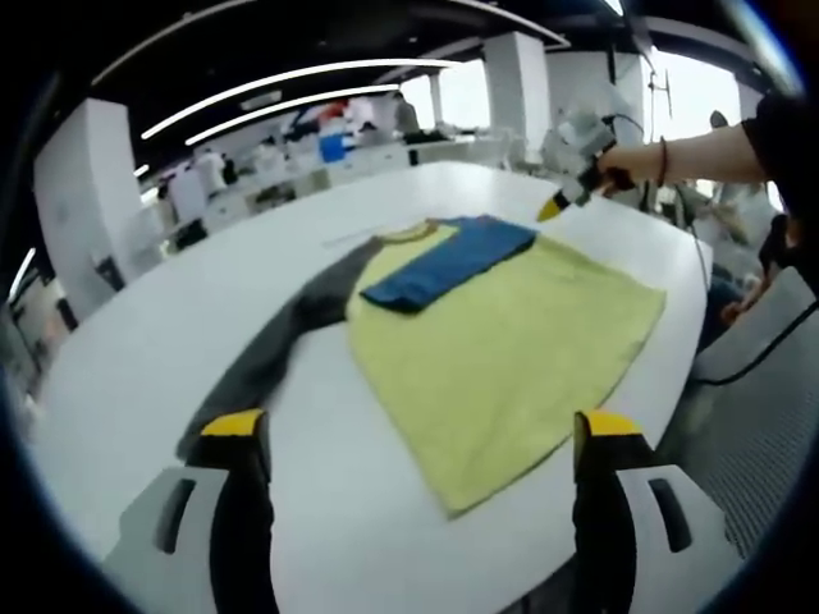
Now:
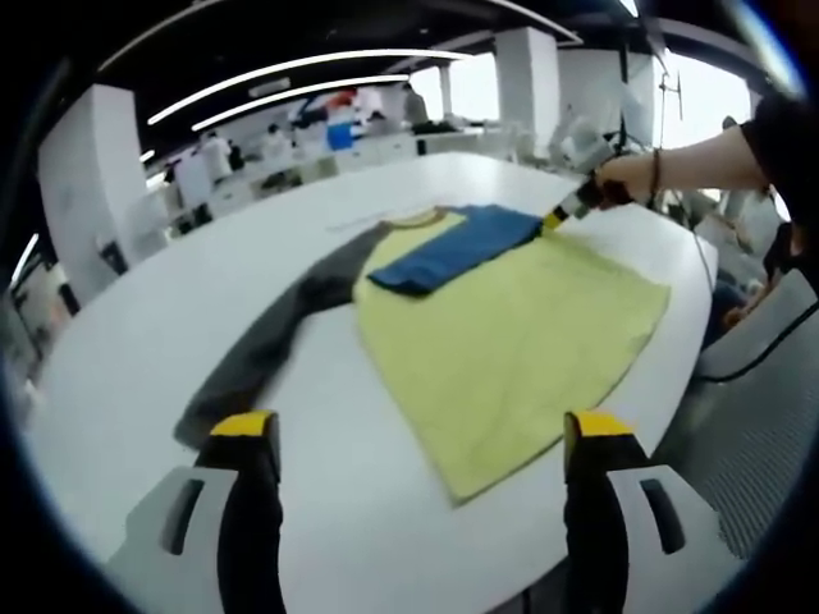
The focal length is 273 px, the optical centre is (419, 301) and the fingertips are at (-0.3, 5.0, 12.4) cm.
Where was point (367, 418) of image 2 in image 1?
[362, 435]
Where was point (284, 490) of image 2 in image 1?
[275, 491]
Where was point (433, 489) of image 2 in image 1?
[427, 502]
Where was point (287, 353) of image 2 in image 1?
[283, 372]
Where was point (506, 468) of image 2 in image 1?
[501, 481]
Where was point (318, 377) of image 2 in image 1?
[313, 396]
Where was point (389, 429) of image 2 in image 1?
[384, 445]
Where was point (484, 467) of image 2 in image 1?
[479, 480]
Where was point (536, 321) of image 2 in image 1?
[530, 333]
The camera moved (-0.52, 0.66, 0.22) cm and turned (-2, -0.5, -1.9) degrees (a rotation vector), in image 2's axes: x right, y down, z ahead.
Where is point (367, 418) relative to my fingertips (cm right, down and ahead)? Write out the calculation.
Same point in image 1: (362, 435)
Lens distortion: small
Without the rotation = (362, 435) rotated by (2, 0.5, 1.9) degrees = (361, 421)
Parallax in x = 361 − 367 = -6 px, too small to triangulate
Depth by eye ≈ 19.5 cm
Right of the camera ≈ -4.0 cm
Down from the camera ≈ 9.1 cm
Offset = (right, down, depth) − fingertips = (-4.0, 9.1, 19.5) − (-0.3, 5.0, 12.4) = (-3.7, 4.1, 7.1) cm
Between the fingers? no
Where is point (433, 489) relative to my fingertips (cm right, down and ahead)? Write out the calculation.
Same point in image 1: (427, 502)
Lens distortion: significant, but it mostly cancels in the depth
Without the rotation = (427, 502) rotated by (2, 0.5, 1.9) degrees = (423, 488)
Parallax in x = 423 − 433 = -10 px
Pixels from centre = 423 − 419 = 4 px
Depth = (focal length × move right − pixels from centre × move ahead) / parallax = (273 × (-0.52) − 4 × 0.22) / (-10) = (-141.96 − 0.88) / (-10) = -142.84 / (-10) = 14.3 cm
Right of the camera ≈ 0.9 cm
Down from the camera ≈ 11.9 cm
Offset = (right, down, depth) − fingertips = (0.9, 11.9, 14.3) − (-0.3, 5.0, 12.4) = (1.2, 6.9, 1.9) cm
Between the fingers? no
